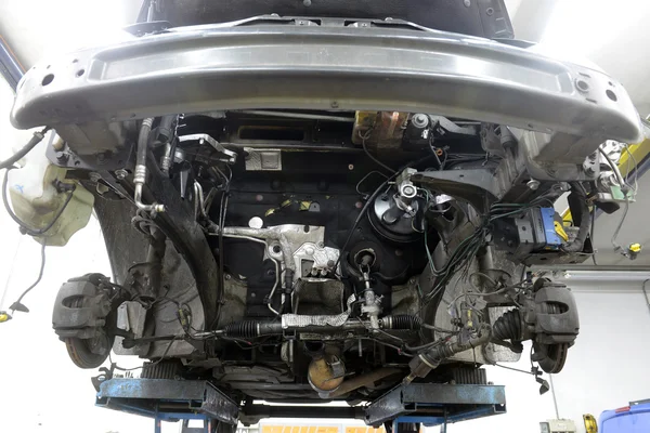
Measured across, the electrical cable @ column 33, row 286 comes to 0.01 m.
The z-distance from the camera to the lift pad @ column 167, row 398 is 1.69 m.
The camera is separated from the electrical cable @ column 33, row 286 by 1.38 m.
